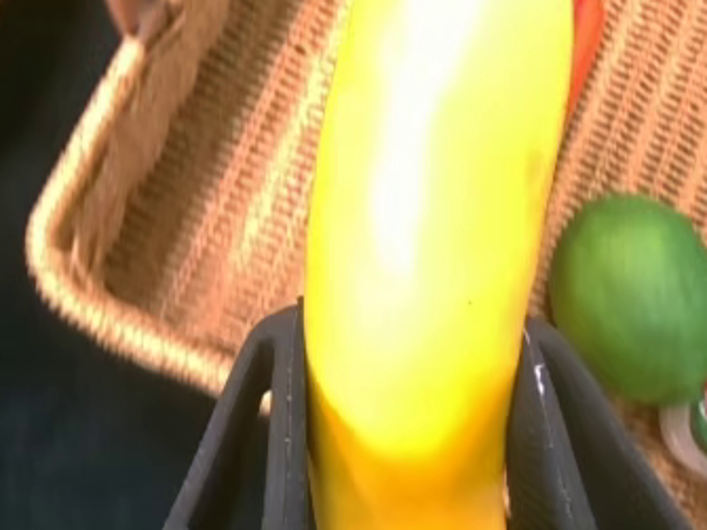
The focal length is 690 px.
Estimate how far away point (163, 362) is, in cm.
20.2
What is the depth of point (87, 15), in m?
0.274
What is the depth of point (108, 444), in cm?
25.9
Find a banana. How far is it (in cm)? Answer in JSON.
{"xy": [429, 252], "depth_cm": 8.9}
